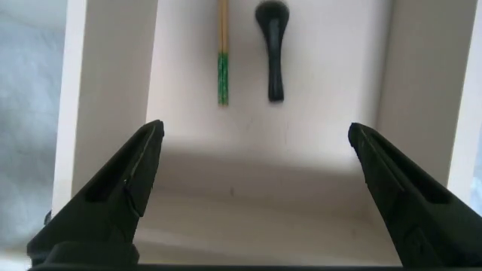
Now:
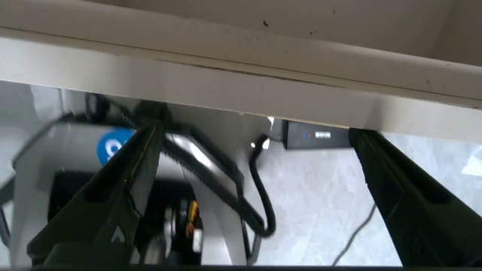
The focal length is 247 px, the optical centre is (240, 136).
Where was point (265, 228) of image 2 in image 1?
out of view
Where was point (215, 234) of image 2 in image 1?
out of view
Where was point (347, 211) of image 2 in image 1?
out of view
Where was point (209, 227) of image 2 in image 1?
out of view
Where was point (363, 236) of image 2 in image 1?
out of view
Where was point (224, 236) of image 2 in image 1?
out of view
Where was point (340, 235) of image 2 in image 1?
out of view
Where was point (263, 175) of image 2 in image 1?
out of view
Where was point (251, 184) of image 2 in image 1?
out of view
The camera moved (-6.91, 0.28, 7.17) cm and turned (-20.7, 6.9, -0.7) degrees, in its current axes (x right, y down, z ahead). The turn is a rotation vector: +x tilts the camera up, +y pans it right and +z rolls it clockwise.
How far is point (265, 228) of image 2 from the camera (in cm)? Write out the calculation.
Match in image 1: out of view, so can't triangulate
Depth ≈ 56.2 cm
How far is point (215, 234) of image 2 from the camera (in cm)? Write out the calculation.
Match in image 1: out of view, so can't triangulate
Depth ≈ 52.2 cm
